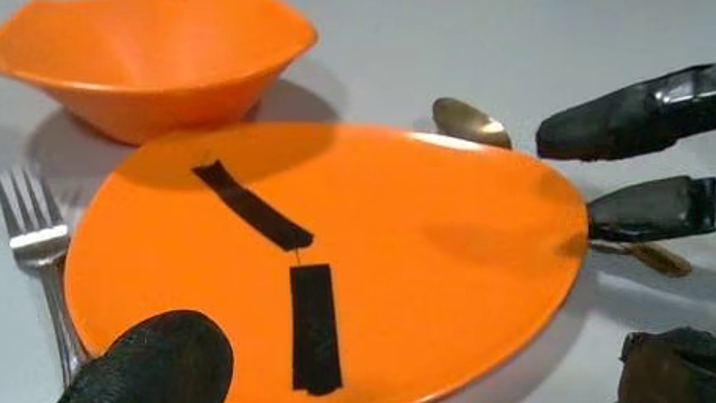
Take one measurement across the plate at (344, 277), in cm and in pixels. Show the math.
True size ≈ 20.6 cm
Edge pixels: (66, 277), (575, 277)
Size in pixels = 575 − 66 = 509 px
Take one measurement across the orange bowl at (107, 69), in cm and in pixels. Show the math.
True size ≈ 14.6 cm
Edge pixels: (6, 76), (297, 57)
Size in pixels = √((297 − 6)² + (76 − 57)²) = 292 px
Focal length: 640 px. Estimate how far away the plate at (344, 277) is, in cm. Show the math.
Distance = focal length × true size / size in pixels = 640 × 20.6 / 509 = 25.9 cm
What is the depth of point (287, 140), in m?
0.352
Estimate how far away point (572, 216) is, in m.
0.286
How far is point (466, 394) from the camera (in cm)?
22.8
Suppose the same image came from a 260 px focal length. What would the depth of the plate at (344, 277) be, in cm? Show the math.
Distance = focal length × true size / size in pixels = 260 × 20.6 / 509 = 10.5 cm
